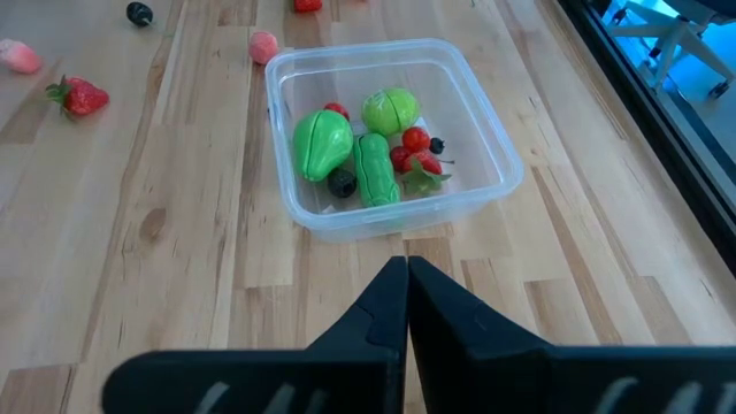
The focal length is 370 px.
1. Work out how far the tupperware is from the camera's viewpoint. Round it.
Seen from the camera, the tupperware lies at a depth of 28 cm.
2. Let's figure out how wide the tupperware is. Round it.
The tupperware is approximately 17 cm in width.
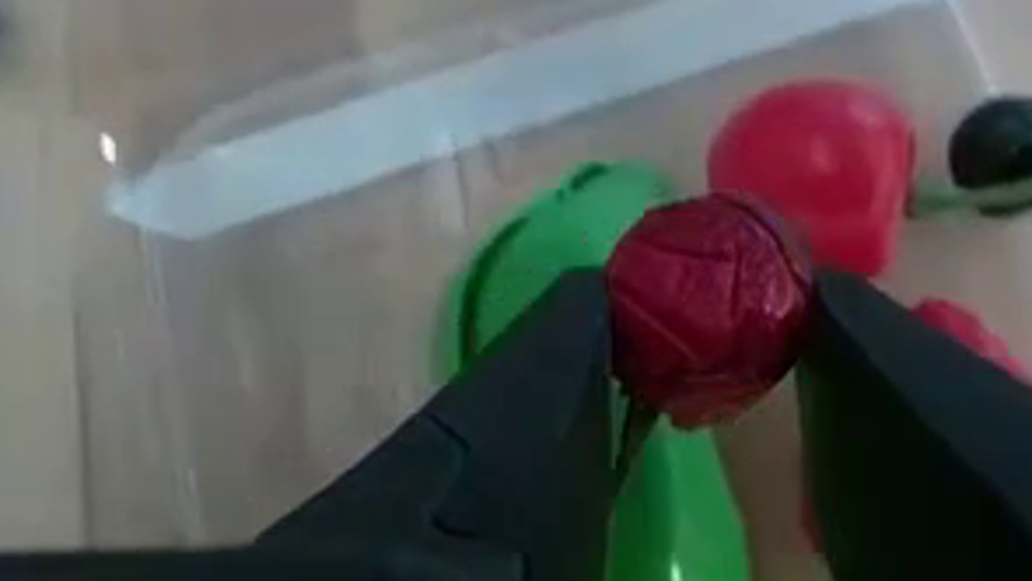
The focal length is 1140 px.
3. Work out how far the red bumpy berry is from the camera's viewpoint. Round it.
Seen from the camera, the red bumpy berry lies at a depth of 9 cm.
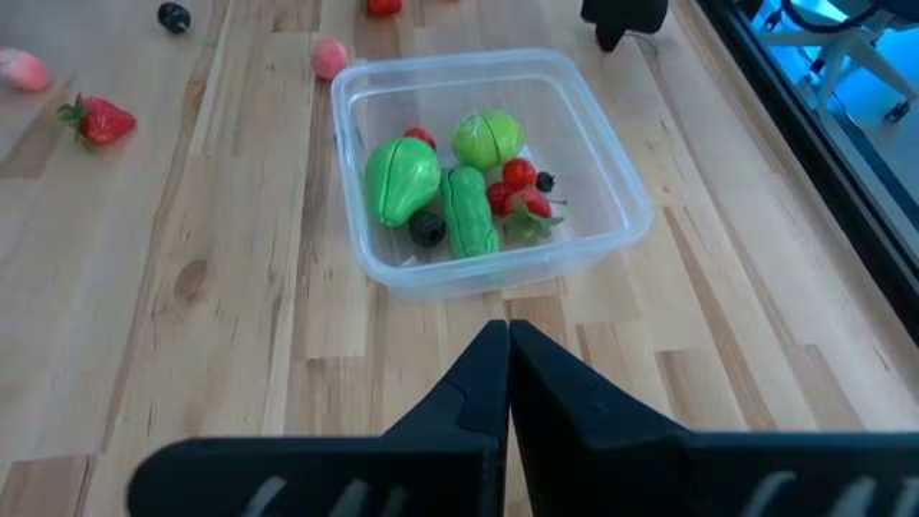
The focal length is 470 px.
4. Work out how far the dark berry is from the camera's viewpoint. Round it.
Seen from the camera, the dark berry lies at a depth of 31 cm.
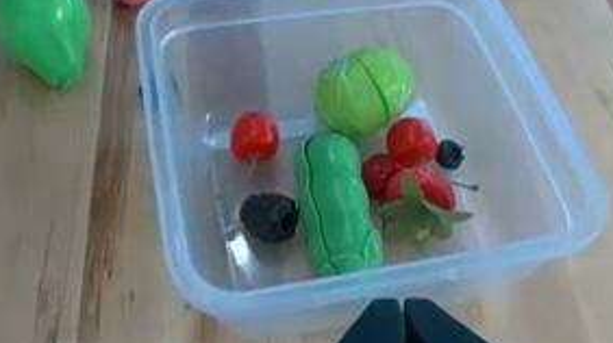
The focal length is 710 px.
5. Work out how far the tupperware is from the camera's viewpoint. Round it.
Seen from the camera, the tupperware lies at a depth of 30 cm.
